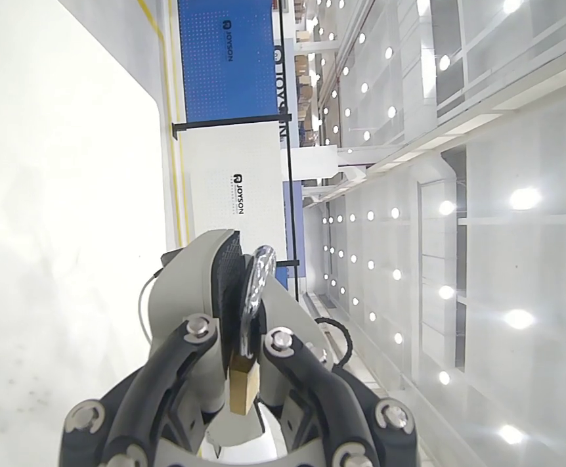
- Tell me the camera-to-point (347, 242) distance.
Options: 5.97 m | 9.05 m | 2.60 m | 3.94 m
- 9.05 m
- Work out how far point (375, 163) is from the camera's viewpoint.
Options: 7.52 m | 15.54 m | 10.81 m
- 7.52 m
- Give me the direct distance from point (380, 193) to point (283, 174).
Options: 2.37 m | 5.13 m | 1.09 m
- 5.13 m
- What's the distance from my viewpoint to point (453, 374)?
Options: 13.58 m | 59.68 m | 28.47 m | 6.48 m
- 6.48 m
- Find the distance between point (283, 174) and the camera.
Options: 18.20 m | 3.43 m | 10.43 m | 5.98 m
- 3.43 m
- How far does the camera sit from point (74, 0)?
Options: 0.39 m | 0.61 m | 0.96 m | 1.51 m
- 1.51 m
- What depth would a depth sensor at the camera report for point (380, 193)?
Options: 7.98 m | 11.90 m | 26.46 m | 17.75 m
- 7.98 m
